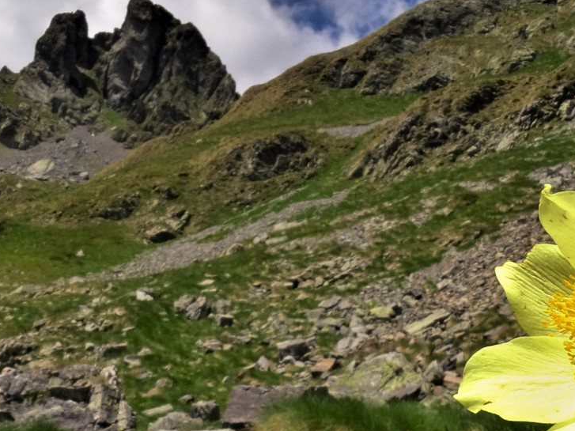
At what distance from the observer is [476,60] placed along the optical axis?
60939mm

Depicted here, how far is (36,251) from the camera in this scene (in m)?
36.3

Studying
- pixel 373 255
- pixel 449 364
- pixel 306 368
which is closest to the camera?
pixel 449 364

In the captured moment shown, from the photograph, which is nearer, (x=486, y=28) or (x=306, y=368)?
(x=306, y=368)

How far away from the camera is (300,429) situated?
25.0 feet

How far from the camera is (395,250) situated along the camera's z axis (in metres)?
19.9

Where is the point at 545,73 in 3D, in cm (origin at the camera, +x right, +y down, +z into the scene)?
(1672, -922, 3969)

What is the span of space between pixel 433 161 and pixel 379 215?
10.4 meters

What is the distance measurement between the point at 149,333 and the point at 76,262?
20.8m

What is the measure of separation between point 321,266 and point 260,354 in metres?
6.50

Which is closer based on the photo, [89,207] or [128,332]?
[128,332]

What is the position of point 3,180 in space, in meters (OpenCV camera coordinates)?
(-29.52, -3.67, 63.13)

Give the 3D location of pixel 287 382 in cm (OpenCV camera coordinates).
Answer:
(0, 341, 1280)

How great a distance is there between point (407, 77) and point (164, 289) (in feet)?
165

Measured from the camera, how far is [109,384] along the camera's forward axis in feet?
40.2

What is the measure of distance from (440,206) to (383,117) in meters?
37.3

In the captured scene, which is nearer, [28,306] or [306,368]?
[306,368]

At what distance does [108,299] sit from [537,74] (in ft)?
108

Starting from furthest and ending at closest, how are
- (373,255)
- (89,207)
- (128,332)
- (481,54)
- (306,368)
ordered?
1. (481,54)
2. (89,207)
3. (373,255)
4. (128,332)
5. (306,368)

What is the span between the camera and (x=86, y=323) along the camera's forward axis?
1657 cm

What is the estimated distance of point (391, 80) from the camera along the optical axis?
6569 centimetres

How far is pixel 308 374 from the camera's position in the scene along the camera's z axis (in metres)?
13.0

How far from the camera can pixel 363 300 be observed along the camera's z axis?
17.1 metres
